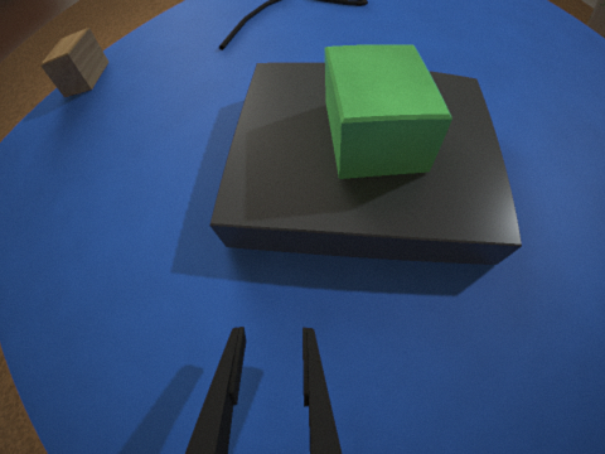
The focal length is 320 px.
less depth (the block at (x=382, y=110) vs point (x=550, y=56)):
The block at (x=382, y=110)
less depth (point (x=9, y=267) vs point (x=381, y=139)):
Point (x=381, y=139)
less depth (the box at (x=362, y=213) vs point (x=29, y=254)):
The box at (x=362, y=213)
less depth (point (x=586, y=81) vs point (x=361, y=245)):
Point (x=361, y=245)
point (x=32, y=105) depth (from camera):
166.8 cm
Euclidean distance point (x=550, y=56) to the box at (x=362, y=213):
31.0 cm
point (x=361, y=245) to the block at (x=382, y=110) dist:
6.2 cm
